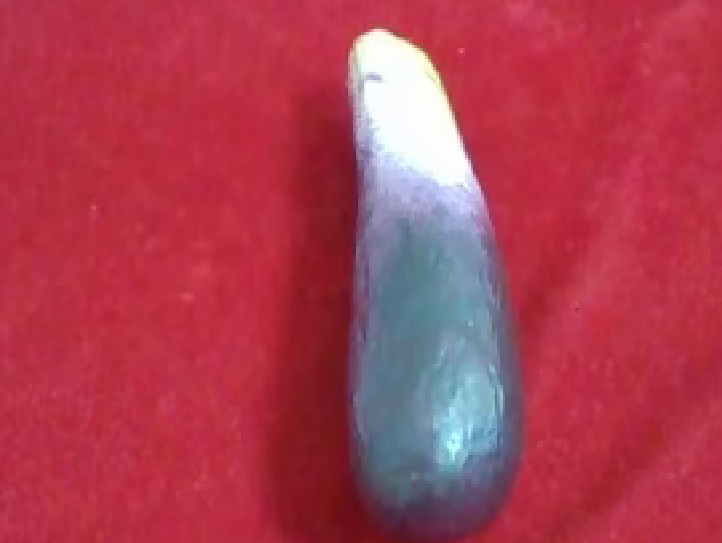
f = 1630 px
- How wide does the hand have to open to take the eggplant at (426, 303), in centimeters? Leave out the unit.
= 3.7
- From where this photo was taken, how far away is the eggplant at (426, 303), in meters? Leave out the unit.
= 0.388
